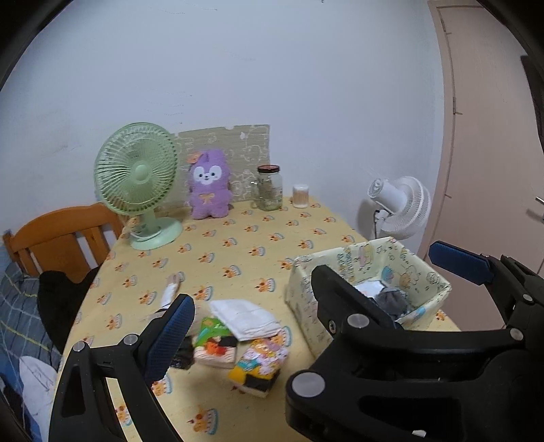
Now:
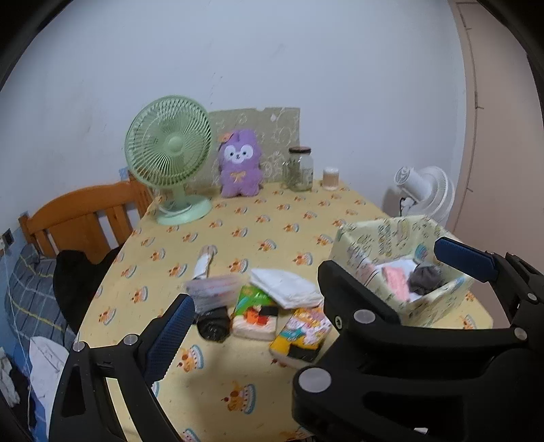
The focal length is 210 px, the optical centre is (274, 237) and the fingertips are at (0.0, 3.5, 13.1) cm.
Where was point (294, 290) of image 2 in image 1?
[250, 322]
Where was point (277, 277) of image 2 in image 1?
[234, 310]
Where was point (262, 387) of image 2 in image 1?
[224, 412]
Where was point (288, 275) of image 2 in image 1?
[246, 307]
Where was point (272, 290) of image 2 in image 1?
[229, 323]
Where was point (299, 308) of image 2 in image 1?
[256, 339]
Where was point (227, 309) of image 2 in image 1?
[191, 338]
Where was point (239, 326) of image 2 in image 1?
[199, 356]
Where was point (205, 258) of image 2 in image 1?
[172, 287]
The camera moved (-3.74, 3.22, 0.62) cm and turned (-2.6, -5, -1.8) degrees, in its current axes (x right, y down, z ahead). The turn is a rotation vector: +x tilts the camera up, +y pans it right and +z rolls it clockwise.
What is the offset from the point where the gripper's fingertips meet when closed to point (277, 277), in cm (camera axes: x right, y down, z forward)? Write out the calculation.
Match in image 1: (234, 310)
Lens distortion: too large to triangulate
Estimated depth ≈ 27.5 cm
Right of the camera = (x − centre x) × depth ÷ focal length = (277 − 274) × 27.5 ÷ 210 = 0.4 cm
Down from the camera = (y − centre y) × depth ÷ focal length = (277 − 237) × 27.5 ÷ 210 = 5.2 cm
Offset = (right, down, depth) − fingertips = (0.4, 5.2, 27.5) − (0.0, 3.5, 13.1) = (0.4, 1.7, 14.4) cm
Between the fingers? no
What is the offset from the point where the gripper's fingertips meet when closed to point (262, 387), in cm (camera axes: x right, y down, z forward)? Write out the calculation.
Match in image 1: (224, 412)
Lens distortion: too large to triangulate
Estimated depth ≈ 18.7 cm
Right of the camera ≈ -1.3 cm
Down from the camera ≈ 16.4 cm
Offset = (right, down, depth) − fingertips = (-1.3, 16.4, 18.7) − (0.0, 3.5, 13.1) = (-1.3, 12.9, 5.6) cm
Between the fingers? no
